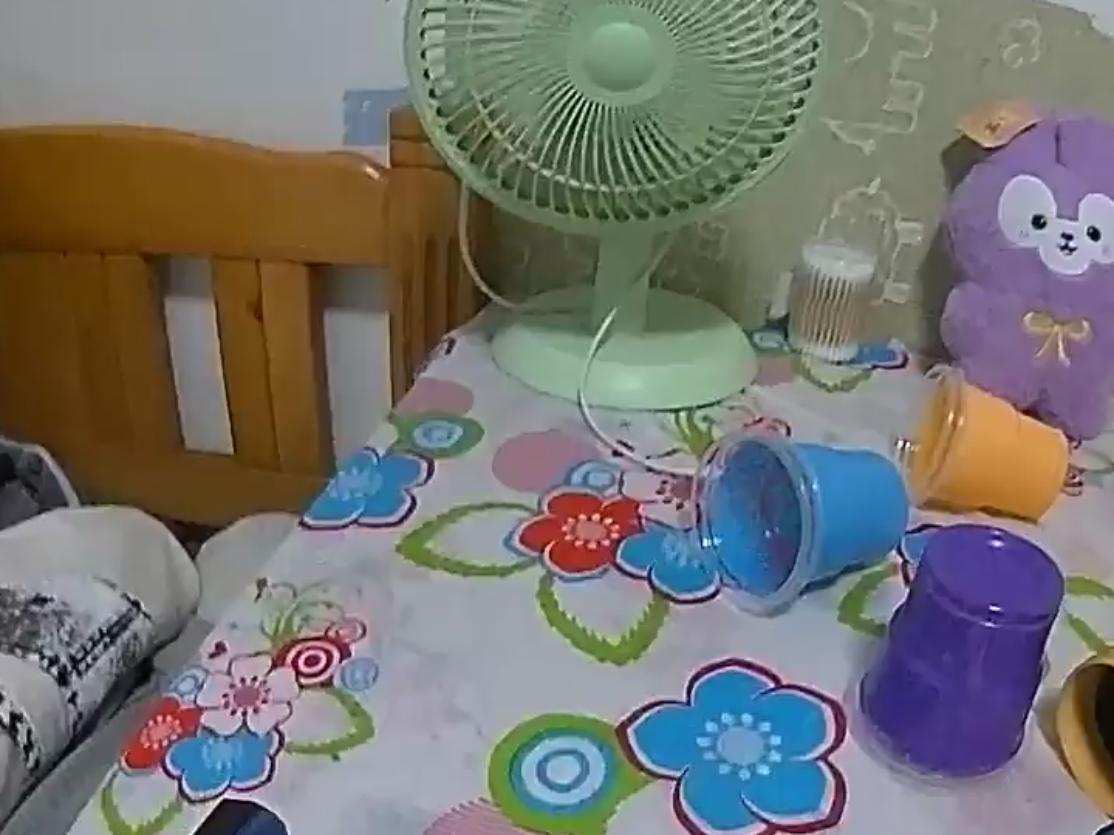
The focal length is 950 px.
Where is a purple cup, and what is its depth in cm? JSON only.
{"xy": [961, 653], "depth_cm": 31.3}
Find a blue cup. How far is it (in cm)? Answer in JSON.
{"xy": [803, 518], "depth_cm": 38.3}
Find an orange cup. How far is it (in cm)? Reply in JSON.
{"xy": [989, 444], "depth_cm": 47.2}
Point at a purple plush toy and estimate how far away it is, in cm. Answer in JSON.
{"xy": [1043, 263], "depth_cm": 56.6}
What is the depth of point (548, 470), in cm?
49.5
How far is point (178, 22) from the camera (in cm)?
60.7
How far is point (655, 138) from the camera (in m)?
0.448
